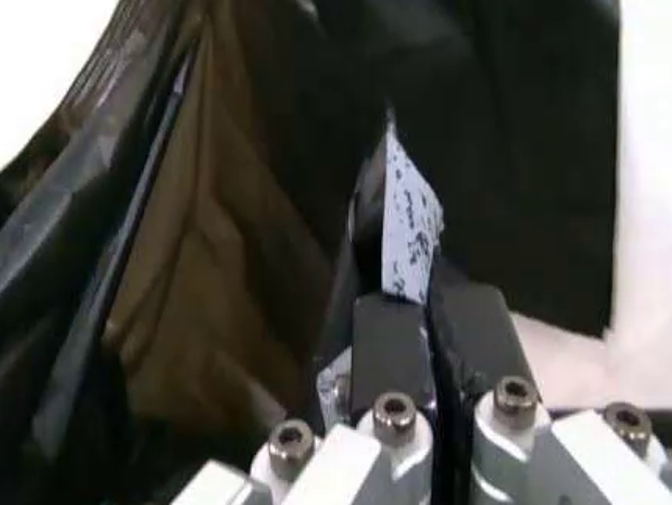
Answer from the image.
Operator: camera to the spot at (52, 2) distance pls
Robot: approximately 51.1 centimeters
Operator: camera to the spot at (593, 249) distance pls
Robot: approximately 44.2 centimeters
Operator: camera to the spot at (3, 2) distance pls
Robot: approximately 52.4 centimeters
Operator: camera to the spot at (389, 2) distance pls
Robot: approximately 40.3 centimeters
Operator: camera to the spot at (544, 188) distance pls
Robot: approximately 43.0 centimeters
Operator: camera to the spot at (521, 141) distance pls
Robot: approximately 41.7 centimeters
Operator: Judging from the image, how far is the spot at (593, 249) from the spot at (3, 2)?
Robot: approximately 59.3 centimeters
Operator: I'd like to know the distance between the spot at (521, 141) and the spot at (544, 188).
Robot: approximately 4.0 centimeters
